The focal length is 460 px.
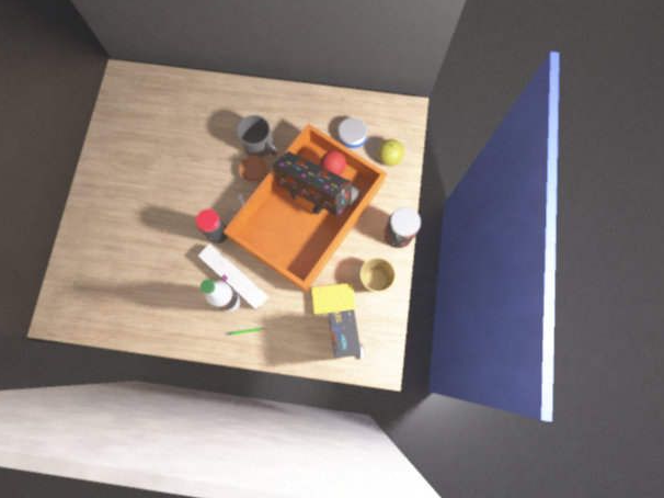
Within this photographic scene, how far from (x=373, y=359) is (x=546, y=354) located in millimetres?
414

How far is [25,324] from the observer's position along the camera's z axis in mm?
1179

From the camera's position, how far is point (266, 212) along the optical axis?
1.28 metres

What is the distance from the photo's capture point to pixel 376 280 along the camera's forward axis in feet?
4.04

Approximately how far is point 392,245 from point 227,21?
0.74 m

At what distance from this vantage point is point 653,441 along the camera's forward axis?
192.7cm

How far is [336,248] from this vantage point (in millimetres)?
1238

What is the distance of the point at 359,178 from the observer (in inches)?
51.43

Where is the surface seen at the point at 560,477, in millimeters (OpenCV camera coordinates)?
(940, 940, 1888)

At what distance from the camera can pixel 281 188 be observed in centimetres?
129.7

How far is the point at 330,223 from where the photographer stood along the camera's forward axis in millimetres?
1272

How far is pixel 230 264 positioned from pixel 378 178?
1.495ft

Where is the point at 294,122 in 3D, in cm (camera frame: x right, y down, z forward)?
(-11.1, -37.3, 135.2)

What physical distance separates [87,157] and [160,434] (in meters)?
0.85

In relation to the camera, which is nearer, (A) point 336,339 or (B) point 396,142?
(A) point 336,339

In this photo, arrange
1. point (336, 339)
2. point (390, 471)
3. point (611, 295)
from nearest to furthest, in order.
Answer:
point (390, 471), point (336, 339), point (611, 295)

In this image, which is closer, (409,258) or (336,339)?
(336,339)

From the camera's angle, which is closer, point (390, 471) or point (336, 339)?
point (390, 471)

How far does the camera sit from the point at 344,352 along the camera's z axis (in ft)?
3.38

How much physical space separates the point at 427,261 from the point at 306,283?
1.08 m

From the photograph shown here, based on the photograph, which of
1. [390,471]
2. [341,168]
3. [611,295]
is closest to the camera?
[390,471]

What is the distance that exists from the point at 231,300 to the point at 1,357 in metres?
1.52

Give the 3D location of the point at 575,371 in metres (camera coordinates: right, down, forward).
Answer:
(1.058, 0.530, 1.995)
